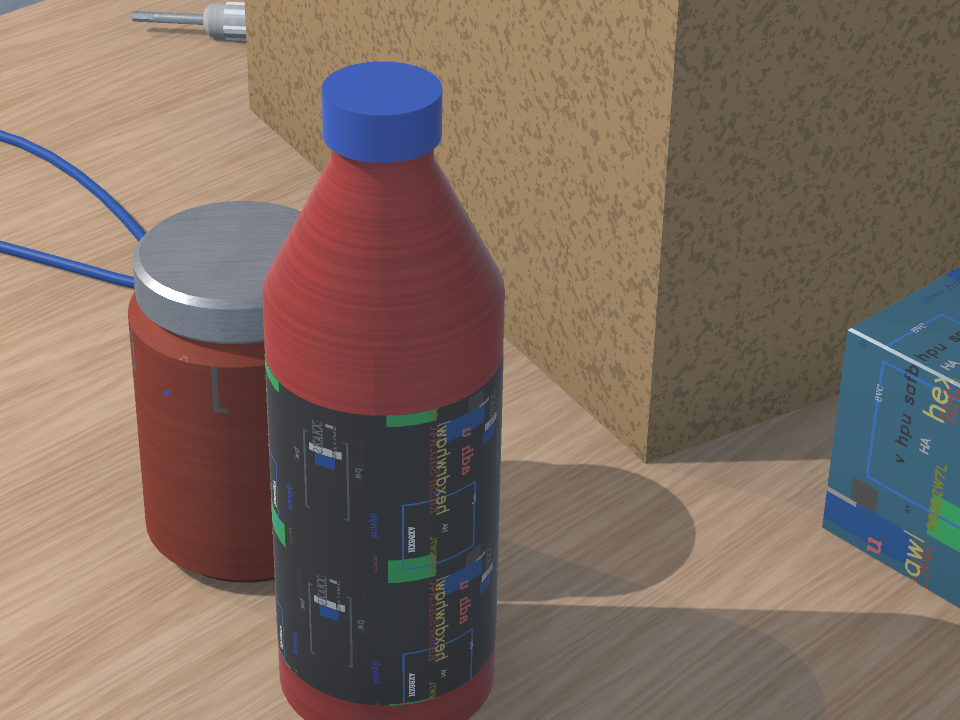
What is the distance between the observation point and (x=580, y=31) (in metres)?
0.697

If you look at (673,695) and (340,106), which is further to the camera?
(673,695)

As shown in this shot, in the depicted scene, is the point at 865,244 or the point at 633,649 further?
the point at 865,244

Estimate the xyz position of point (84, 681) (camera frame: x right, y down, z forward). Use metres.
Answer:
(-0.116, 0.094, 0.643)

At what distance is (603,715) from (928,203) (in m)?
0.227

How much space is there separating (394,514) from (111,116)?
1.364 ft

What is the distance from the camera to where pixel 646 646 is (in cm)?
66.0

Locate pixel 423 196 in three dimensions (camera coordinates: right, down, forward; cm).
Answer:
(-1.4, -4.1, 54.9)

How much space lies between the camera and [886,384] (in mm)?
664

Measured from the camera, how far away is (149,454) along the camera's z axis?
0.666m

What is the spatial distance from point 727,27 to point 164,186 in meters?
0.309

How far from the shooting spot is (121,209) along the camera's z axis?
867 millimetres

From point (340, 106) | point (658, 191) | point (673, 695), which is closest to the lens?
point (340, 106)

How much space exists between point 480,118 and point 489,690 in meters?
0.223

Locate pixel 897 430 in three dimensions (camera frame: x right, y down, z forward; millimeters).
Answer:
(127, 21, 668)

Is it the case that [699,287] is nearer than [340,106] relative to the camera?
No

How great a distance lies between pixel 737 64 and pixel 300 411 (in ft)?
0.628

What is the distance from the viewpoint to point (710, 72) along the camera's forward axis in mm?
666

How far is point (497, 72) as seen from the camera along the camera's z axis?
0.752 m

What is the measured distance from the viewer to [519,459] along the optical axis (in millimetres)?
739

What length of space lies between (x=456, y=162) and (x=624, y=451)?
12.9cm

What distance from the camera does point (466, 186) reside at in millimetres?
795

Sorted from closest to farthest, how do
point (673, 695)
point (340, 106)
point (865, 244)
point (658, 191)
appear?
point (340, 106) → point (673, 695) → point (658, 191) → point (865, 244)
